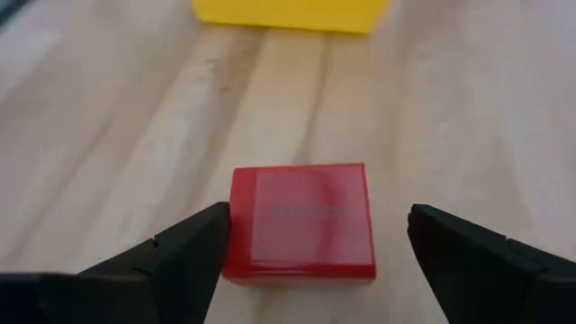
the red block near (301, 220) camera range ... 10.3 centimetres
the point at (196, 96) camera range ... 16.6 centimetres
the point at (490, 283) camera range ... 6.7 centimetres
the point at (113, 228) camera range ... 12.8 centimetres
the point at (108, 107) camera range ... 16.0 centimetres
